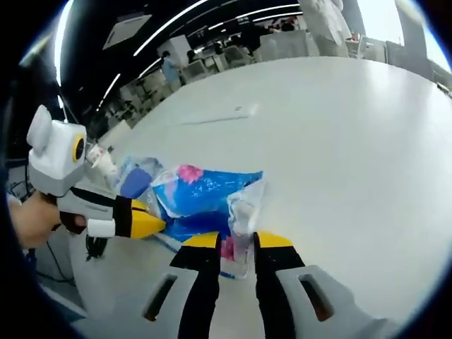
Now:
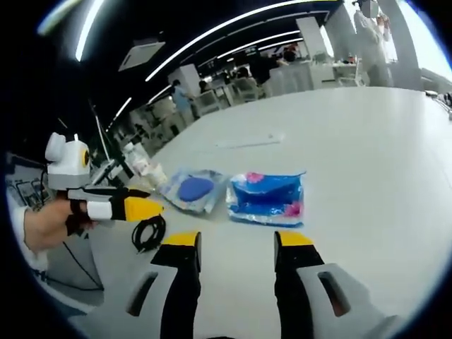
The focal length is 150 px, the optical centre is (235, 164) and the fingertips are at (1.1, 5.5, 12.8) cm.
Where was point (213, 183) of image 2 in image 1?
[152, 178]
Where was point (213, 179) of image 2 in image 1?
[153, 172]
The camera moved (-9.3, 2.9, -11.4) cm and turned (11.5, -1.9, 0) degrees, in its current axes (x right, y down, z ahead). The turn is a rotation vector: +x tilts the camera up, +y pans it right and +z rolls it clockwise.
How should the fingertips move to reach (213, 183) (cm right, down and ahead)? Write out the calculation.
Same point in image 1: (152, 178)
Lens distortion: too large to triangulate
Depth ≈ 34.5 cm
Right of the camera = (x - centre x) * depth / focal length = (213 - 235) * 34.5 / 150 = -5.1 cm
Down from the camera = (y - centre y) * depth / focal length = (183 - 164) * 34.5 / 150 = 4.4 cm
From the fingertips = (right, down, depth) - fingertips = (-5.1, 4.4, 34.5) - (1.1, 5.5, 12.8) = (-6.2, -1.1, 21.7) cm
If I closed now, would that point be between the fingertips? no
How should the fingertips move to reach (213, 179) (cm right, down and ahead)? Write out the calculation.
Same point in image 1: (153, 172)
Lens distortion: too large to triangulate
Depth ≈ 35.9 cm
Right of the camera = (x - centre x) * depth / focal length = (213 - 235) * 35.9 / 150 = -5.3 cm
Down from the camera = (y - centre y) * depth / focal length = (179 - 164) * 35.9 / 150 = 3.6 cm
From the fingertips = (right, down, depth) - fingertips = (-5.3, 3.6, 35.9) - (1.1, 5.5, 12.8) = (-6.4, -1.9, 23.1) cm
If I closed now, would that point be between the fingertips? no
